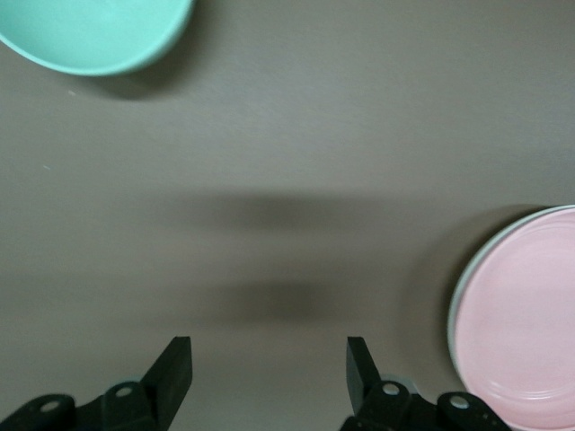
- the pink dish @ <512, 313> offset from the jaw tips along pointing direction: 14 centimetres
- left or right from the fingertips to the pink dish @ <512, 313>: Right
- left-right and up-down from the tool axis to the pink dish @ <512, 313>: 21 centimetres right, 3 centimetres down
